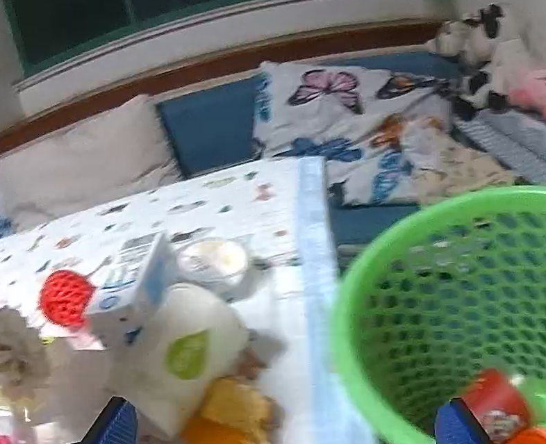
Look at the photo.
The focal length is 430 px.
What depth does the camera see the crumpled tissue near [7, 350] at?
The distance from the camera to the crumpled tissue near [7, 350] is 22.8 cm.
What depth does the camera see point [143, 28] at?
The distance from the camera to point [143, 28] is 194.1 cm.
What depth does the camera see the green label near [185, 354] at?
The distance from the camera to the green label near [185, 354] is 23.5 cm.
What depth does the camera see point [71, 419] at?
The distance from the camera to point [71, 419] is 23.7 cm.
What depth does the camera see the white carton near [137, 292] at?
The distance from the camera to the white carton near [137, 292] is 28.9 cm.
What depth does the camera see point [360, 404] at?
The distance from the camera to point [360, 404] is 21.5 cm.
